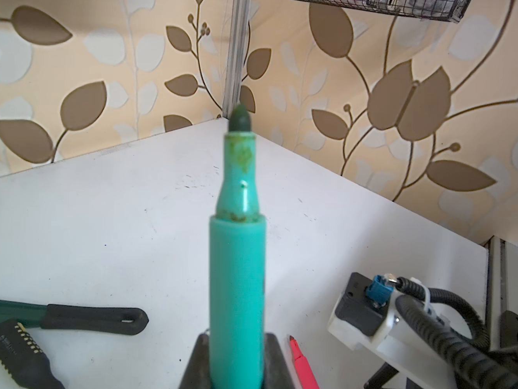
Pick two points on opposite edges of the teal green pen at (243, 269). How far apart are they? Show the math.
Actual size ≈ 1.3 cm
Edges: (209, 269), (264, 269)
Size in pixels = 264 − 209 = 55 px
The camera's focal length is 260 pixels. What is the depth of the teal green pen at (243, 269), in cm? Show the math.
Depth = focal length × actual size / size in pixels = 260 × 1.3 / 55 = 6.1 cm
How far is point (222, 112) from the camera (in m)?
0.848
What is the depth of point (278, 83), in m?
0.729
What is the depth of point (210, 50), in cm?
70.8
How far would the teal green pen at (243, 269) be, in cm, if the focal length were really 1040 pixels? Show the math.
Depth = focal length × actual size / size in pixels = 1040 × 1.3 / 55 = 24.6 cm
